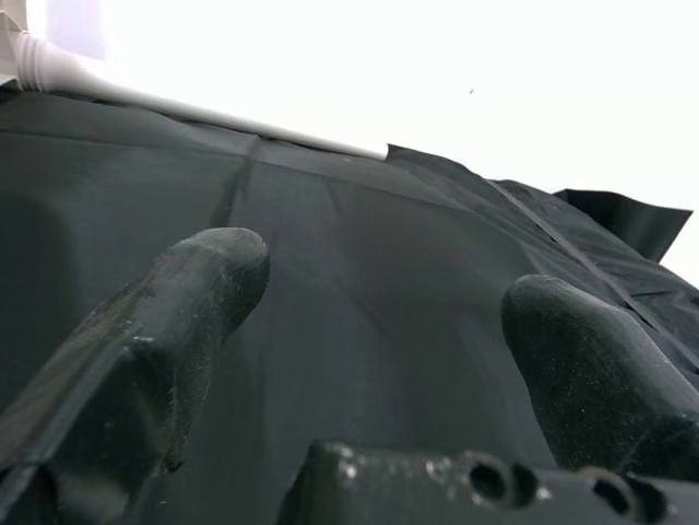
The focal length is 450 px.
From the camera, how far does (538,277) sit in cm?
9.4

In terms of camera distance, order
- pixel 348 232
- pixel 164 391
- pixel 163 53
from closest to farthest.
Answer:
pixel 164 391 < pixel 348 232 < pixel 163 53

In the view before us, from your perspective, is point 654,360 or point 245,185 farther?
point 245,185

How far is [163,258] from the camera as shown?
0.254ft

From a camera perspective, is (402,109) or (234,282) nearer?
(234,282)

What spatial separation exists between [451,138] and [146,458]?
2.043ft

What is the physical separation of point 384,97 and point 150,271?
1.838ft

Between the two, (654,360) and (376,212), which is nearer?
(654,360)

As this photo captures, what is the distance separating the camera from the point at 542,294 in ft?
0.286

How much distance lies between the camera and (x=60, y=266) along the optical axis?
0.182 meters

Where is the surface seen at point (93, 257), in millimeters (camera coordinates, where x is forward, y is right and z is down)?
(193, -114, -3)

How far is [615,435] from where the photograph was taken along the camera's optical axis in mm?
65

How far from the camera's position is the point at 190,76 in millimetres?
524

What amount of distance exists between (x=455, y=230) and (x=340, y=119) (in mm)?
314

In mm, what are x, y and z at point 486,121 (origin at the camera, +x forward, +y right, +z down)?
(623, 188, -200)

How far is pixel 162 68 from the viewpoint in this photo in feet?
1.684

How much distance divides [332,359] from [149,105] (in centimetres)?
36.4

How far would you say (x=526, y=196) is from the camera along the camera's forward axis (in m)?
0.547

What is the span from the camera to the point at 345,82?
22.17 inches

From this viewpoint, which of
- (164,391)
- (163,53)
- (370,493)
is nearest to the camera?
(370,493)

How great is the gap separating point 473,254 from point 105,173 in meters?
0.238

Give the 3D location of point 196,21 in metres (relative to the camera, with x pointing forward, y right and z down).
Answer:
(0.500, -0.179, -0.276)
